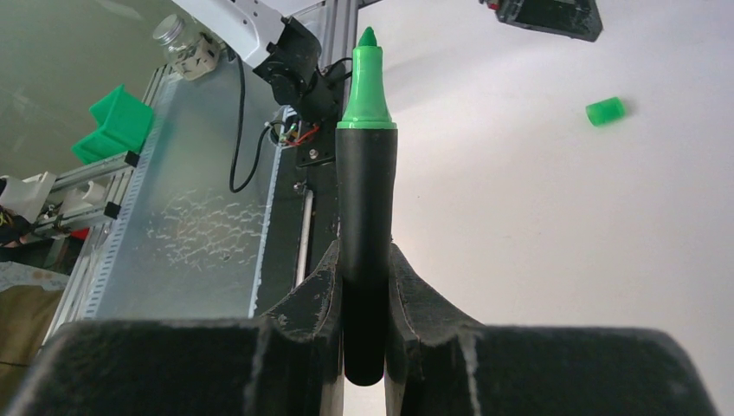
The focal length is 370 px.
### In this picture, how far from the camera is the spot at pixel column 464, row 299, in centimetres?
38.7 centimetres

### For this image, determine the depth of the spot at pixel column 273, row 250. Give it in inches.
20.5 inches

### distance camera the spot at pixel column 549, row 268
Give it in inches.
14.4 inches

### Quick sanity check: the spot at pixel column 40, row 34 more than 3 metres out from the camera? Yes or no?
no

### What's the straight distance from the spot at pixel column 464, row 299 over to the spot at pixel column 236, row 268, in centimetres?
32.6 centimetres

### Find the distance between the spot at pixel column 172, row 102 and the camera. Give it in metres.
0.847 metres

